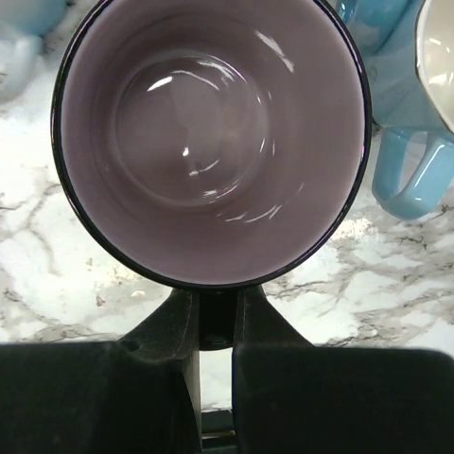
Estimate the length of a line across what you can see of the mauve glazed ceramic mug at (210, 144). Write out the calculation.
Actual size: about 8.3 cm
Edges: (52, 144), (369, 144)
Size in pixels = 369 - 52 = 317 px
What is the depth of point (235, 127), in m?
0.132
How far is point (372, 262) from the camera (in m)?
0.264
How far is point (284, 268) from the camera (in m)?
0.106
